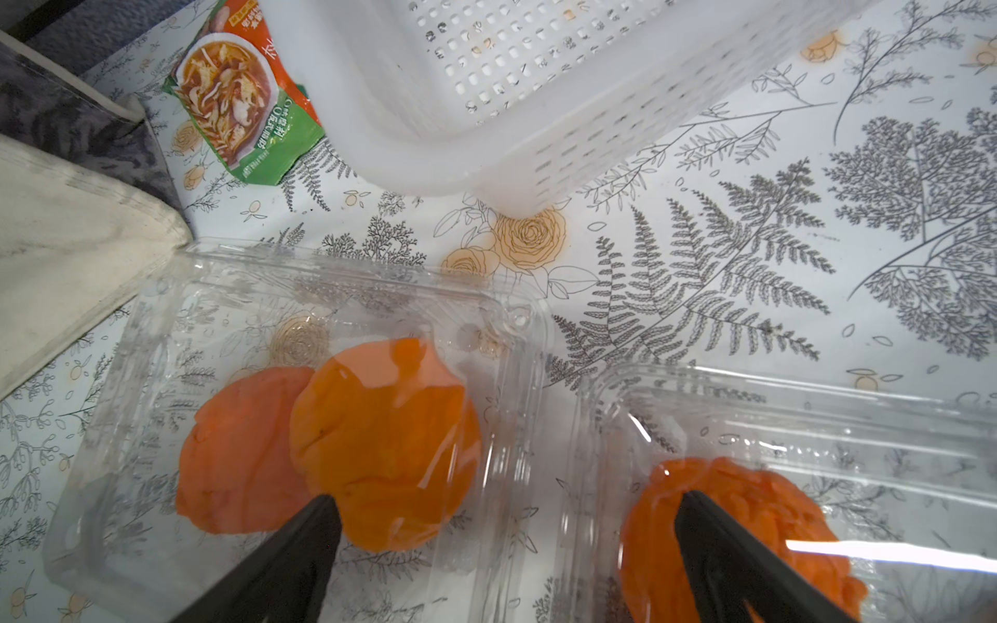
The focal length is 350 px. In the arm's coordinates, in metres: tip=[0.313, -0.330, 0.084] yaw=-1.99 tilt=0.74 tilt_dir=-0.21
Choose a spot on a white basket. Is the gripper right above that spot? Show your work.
White basket: at (438, 83)
Where the gripper would land: (532, 465)
Error right in the picture: about -0.054 m
Error up in the picture: about 0.208 m
Picture right, in the arm's axes = (cos(yaw), sin(yaw)) = (cos(-1.99), sin(-1.99)) = (-0.407, -0.913)
Picture up, in the arm's axes = (-sin(yaw), cos(yaw)) = (0.913, -0.407)
Move = error right * picture right + error up * picture up = -0.054 * (-0.407, -0.913) + 0.208 * (0.913, -0.407) = (0.212, -0.035) m
Goal = tip + move = (0.313, -0.330) + (0.212, -0.035) = (0.525, -0.365) m
Distance to move = sqrt(0.212^2 + (-0.035)^2) = 0.215 m
Lined up (within 0.02 m)? 0.215 >= 0.02, so no
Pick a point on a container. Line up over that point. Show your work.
Container: at (219, 314)
Where the gripper would land: (532, 465)
Error right in the picture: about -0.197 m
Error up in the picture: about 0.078 m
Picture right, in the arm's axes = (cos(yaw), sin(yaw)) = (cos(-1.99), sin(-1.99)) = (-0.407, -0.913)
Picture up, in the arm's axes = (-sin(yaw), cos(yaw)) = (0.913, -0.407)
Move = error right * picture right + error up * picture up = -0.197 * (-0.407, -0.913) + 0.078 * (0.913, -0.407) = (0.151, 0.148) m
Goal = tip + move = (0.313, -0.330) + (0.151, 0.148) = (0.464, -0.182) m
Distance to move = sqrt(0.151^2 + 0.148^2) = 0.211 m
Lined up to begin with (within 0.02 m)? 0.211 >= 0.02, so no
